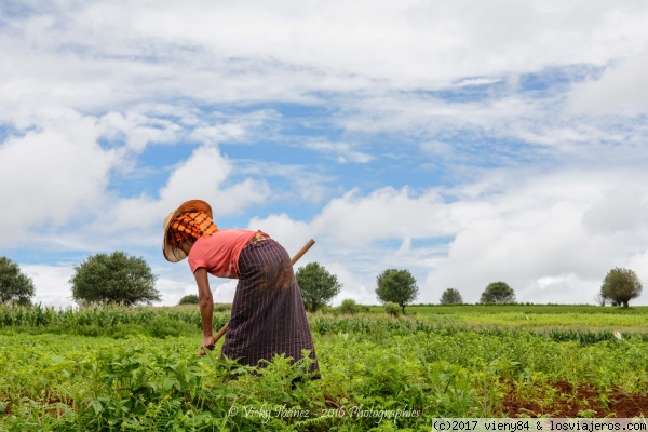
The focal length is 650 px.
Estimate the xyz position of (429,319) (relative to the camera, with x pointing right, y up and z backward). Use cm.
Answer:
(385, -377, -2372)

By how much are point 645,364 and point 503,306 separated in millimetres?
46581

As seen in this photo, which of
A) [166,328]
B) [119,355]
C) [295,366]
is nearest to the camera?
[119,355]

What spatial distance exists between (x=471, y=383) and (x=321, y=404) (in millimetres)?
2134

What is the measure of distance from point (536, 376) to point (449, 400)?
7.00 feet

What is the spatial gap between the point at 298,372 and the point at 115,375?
135 cm

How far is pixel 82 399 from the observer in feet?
14.8

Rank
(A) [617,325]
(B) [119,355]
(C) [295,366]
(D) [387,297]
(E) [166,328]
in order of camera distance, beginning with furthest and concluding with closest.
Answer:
(D) [387,297]
(A) [617,325]
(E) [166,328]
(C) [295,366]
(B) [119,355]

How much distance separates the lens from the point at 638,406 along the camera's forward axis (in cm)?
605

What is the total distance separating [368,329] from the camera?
21.9m

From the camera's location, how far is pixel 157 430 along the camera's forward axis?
4.34 m

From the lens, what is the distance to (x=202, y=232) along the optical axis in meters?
5.90

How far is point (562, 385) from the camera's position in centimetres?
698

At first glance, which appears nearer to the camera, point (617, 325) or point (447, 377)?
point (447, 377)

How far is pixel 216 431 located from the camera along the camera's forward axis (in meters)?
4.43

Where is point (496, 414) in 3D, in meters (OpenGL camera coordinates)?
(1.36, -1.57, -5.13)

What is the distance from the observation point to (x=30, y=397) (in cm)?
546

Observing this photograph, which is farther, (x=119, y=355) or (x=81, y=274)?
(x=81, y=274)

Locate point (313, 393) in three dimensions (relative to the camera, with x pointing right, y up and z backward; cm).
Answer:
(-8, -132, -483)

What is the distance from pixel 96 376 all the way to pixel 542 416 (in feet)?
11.2

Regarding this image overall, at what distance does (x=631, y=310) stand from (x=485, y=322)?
28.8 m

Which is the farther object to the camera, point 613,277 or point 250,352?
point 613,277

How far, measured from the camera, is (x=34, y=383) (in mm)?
5484
